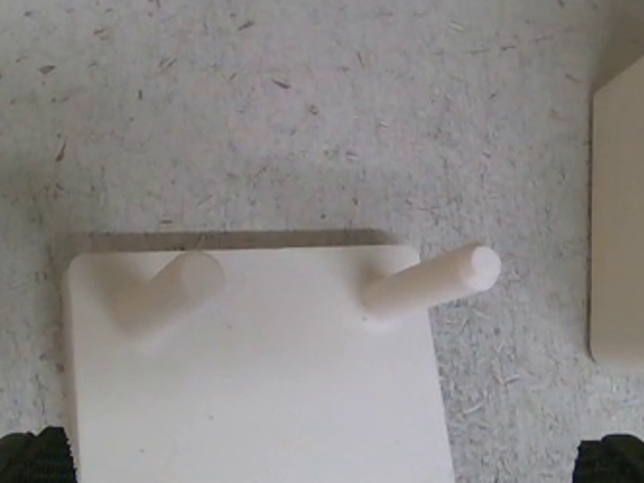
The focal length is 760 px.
what depth is the surface at (202, 190) at
[A] 51 centimetres
[B] 13 centimetres
[C] 6 centimetres
[D] 26 centimetres
D
What distance is the surface at (534, 0) from the camera at?
[A] 58 centimetres
[B] 35 centimetres
B
The surface at (207, 246) or the surface at (86, 458): which one is farther away from the camera?
[A] the surface at (86, 458)
[B] the surface at (207, 246)
B
Quick one: depth of the surface at (380, 302)?
[A] 25 centimetres
[B] 13 centimetres
A
For this image, determine the depth of the surface at (304, 393).
[A] 24 centimetres
[B] 13 centimetres
A
